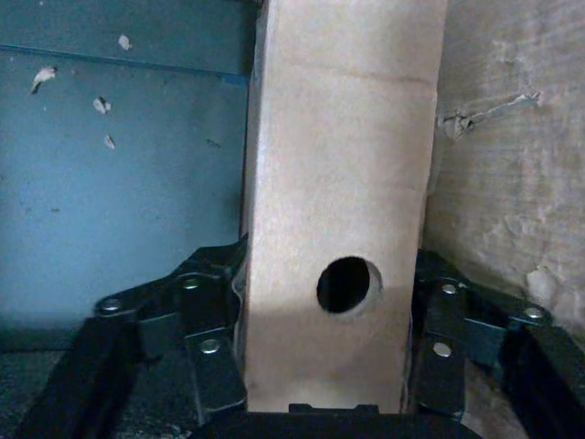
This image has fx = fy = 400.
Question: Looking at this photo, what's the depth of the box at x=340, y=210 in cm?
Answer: Estimated at 11.7 cm.

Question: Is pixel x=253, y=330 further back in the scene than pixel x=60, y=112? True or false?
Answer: False

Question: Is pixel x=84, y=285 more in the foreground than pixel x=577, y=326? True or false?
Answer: False

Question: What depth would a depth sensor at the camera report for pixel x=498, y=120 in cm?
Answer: Depth: 12.9 cm.

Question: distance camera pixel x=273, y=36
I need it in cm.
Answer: Estimated at 11.1 cm.

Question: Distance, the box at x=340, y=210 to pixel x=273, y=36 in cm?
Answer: I'd say 5.2 cm.

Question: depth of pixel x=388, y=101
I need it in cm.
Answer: Depth: 11.7 cm.

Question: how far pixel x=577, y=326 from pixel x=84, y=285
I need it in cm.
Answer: approx 25.3 cm

